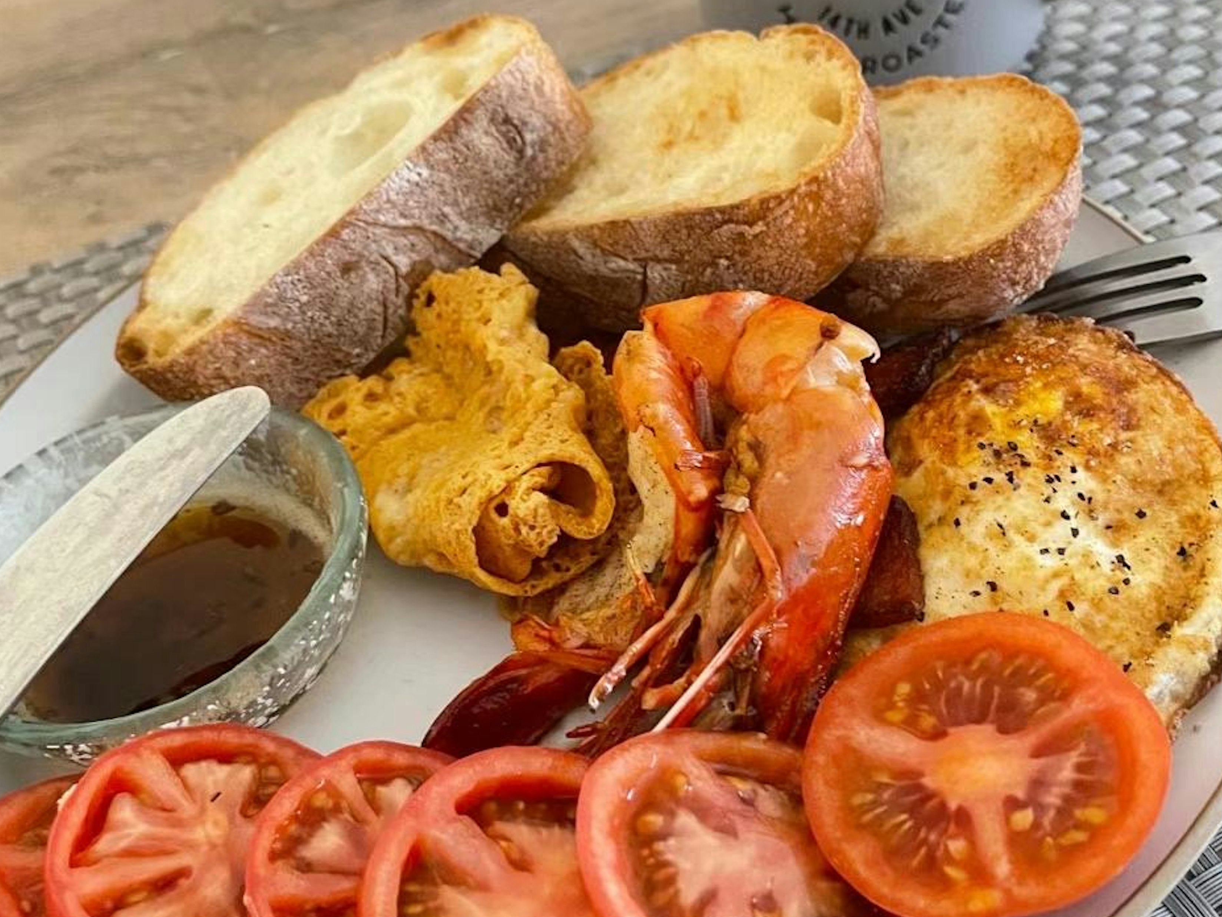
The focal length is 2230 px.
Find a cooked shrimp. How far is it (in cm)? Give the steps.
Position in the image: (761, 497)
Edges: (731, 719), (769, 296)
Apparent span = sqrt((769 - 731)**2 + (719 - 296)**2) = 425 px
Real span ~ 7.9 cm
Depth = focal length * real span / apparent span = 2230 * 7.9 / 425 = 41.5 cm
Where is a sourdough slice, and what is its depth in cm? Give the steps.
Position in the image: (356, 216)
Edges: (139, 379), (553, 58)
Apparent span = sqrt((553 - 139)**2 + (379 - 58)**2) = 524 px
Real span ~ 11.9 cm
Depth = focal length * real span / apparent span = 2230 * 11.9 / 524 = 50.6 cm
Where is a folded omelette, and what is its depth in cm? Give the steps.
Position in the image: (474, 442)
Edges: (420, 286), (534, 593)
Apparent span = sqrt((534 - 420)**2 + (593 - 286)**2) = 327 px
Real span ~ 6.8 cm
Depth = focal length * real span / apparent span = 2230 * 6.8 / 327 = 46.4 cm
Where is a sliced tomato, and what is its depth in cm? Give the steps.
Position in the image: (983, 769)
Edges: (803, 791), (1168, 746)
Apparent span = sqrt((1168 - 803)**2 + (791 - 746)**2) = 368 px
Real span ~ 6.1 cm
Depth = focal length * real span / apparent span = 2230 * 6.1 / 368 = 37.0 cm
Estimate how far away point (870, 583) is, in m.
0.413
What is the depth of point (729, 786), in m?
0.382
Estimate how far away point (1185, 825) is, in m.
0.371
